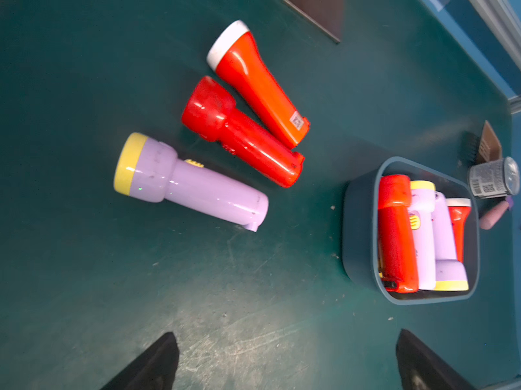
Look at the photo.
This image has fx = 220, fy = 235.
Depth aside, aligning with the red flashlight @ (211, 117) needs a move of 6.4 cm left and 6.7 cm up.
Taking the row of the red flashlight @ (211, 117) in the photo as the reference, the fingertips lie below it.
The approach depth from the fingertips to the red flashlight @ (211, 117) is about 13.3 cm.
